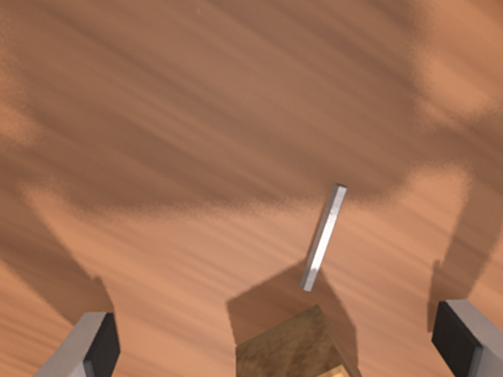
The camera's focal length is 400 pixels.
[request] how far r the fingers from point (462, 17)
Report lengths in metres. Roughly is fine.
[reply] 0.10 m.
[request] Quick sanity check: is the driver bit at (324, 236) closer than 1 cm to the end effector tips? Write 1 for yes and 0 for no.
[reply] 0
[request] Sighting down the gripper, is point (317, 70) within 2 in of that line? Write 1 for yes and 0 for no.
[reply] 0
